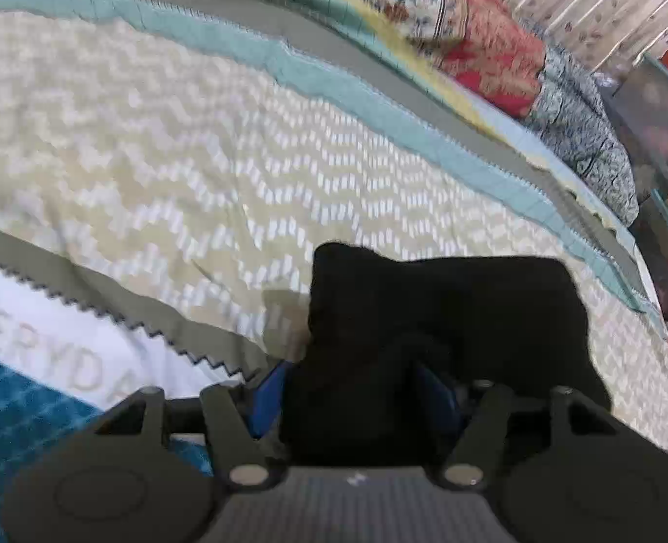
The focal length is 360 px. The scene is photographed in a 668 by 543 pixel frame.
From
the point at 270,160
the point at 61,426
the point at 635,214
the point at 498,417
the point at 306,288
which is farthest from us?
the point at 635,214

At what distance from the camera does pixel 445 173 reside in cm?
37.5

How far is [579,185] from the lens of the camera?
2.056ft

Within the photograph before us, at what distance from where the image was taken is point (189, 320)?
15.4 centimetres

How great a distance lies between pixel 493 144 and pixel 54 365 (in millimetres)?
574

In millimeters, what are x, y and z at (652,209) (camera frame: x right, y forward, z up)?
(911, 741, 191)

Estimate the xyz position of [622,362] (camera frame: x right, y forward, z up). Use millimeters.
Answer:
(366, 346, -114)

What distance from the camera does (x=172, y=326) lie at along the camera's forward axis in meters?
0.148

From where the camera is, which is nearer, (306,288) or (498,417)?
(498,417)

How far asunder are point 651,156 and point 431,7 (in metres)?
0.887

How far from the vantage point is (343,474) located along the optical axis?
0.197 ft

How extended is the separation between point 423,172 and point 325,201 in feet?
0.486

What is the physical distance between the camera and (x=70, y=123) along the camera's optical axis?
0.171m

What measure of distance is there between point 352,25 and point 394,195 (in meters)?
0.340

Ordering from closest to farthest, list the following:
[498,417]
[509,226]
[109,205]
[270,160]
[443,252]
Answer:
1. [498,417]
2. [109,205]
3. [270,160]
4. [443,252]
5. [509,226]

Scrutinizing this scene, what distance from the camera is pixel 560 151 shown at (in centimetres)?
68.5

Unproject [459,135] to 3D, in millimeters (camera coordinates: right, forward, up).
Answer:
(167, 451, 187)

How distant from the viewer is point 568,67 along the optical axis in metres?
0.623

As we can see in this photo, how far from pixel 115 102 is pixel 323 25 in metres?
0.357

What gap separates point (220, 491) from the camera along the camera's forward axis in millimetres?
56

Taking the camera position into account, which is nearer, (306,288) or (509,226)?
(306,288)

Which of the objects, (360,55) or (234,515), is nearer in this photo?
(234,515)

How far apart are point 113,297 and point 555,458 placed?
16.5 cm
